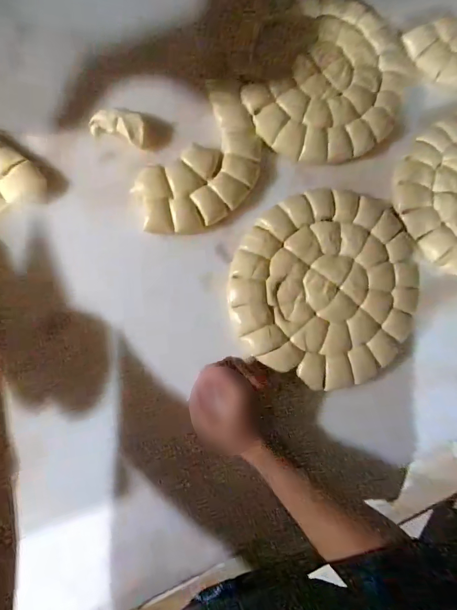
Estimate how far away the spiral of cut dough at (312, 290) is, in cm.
52.3
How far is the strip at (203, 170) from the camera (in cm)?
52.7
